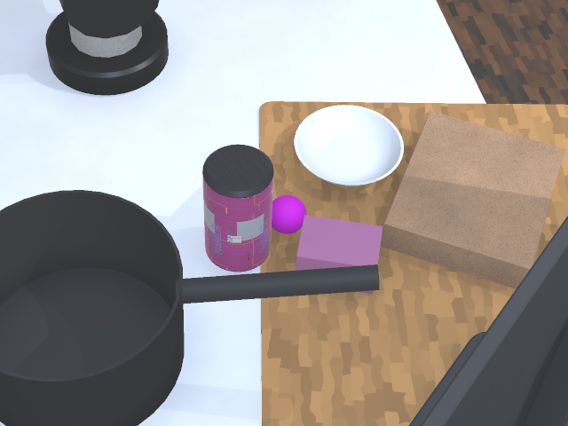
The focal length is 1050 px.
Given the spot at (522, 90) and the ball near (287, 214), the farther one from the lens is the spot at (522, 90).
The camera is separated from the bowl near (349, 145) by 115.5cm.
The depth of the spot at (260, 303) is 102.4cm.
